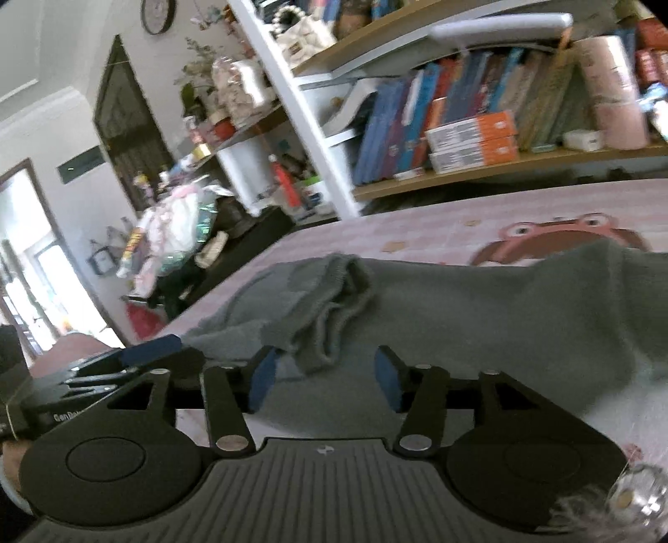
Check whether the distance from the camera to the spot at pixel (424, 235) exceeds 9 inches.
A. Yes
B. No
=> A
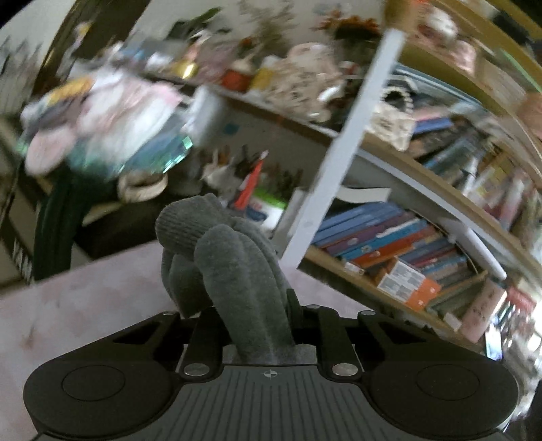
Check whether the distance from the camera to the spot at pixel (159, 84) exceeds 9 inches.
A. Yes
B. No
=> A
